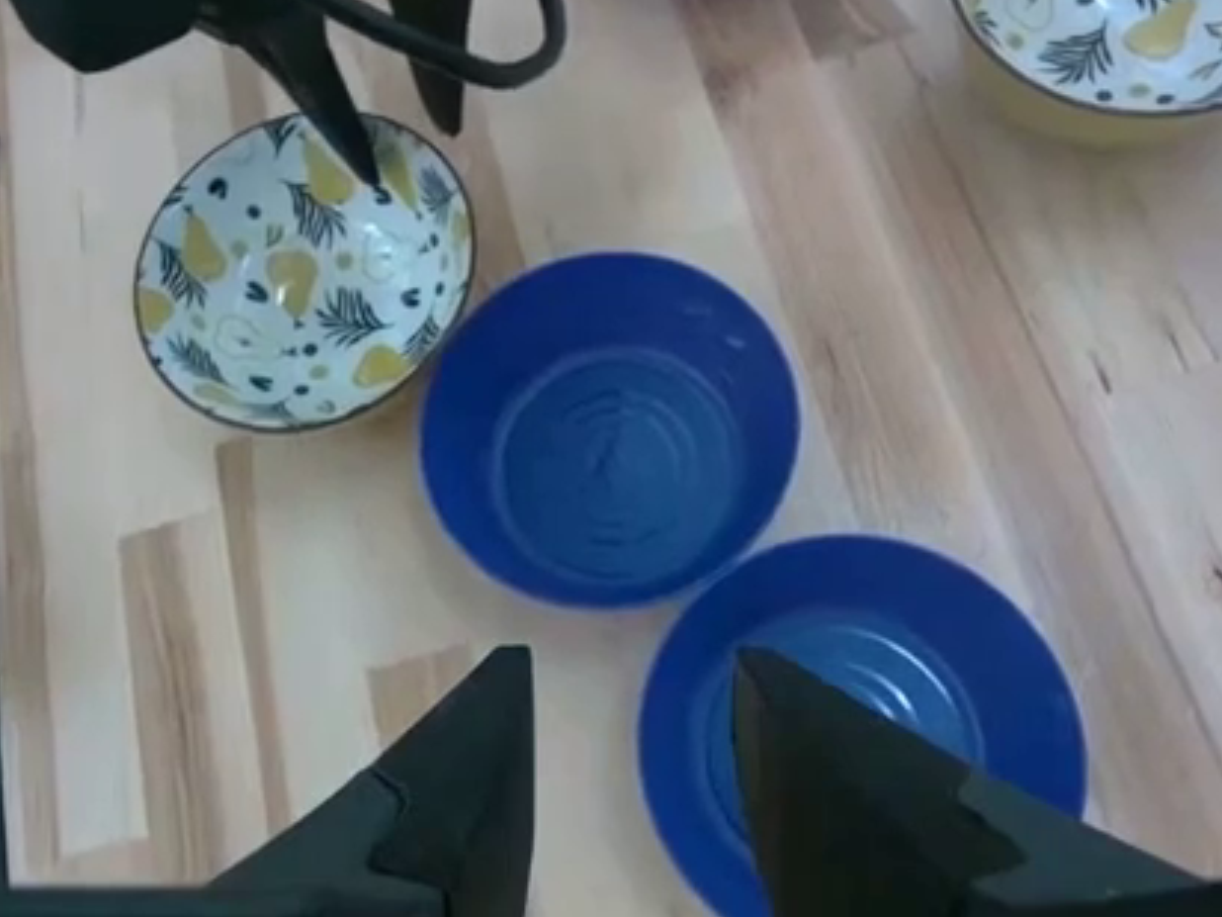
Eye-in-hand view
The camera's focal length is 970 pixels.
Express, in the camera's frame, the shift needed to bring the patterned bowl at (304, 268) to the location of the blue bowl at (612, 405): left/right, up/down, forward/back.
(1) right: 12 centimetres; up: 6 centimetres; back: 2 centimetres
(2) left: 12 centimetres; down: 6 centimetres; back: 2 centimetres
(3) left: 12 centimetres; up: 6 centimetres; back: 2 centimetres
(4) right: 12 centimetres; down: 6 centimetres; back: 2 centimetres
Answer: 4
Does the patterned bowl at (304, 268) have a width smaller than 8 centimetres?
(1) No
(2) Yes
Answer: 1
